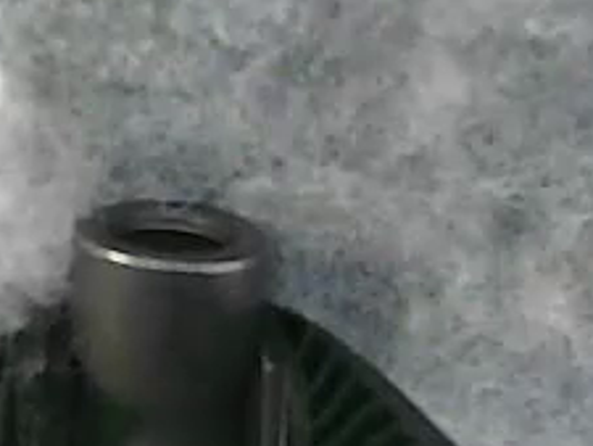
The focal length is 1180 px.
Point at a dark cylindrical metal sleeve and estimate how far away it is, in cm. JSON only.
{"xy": [169, 275], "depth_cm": 10.4}
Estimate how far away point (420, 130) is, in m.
0.113
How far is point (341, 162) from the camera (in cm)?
11.4
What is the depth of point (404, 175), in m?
0.114
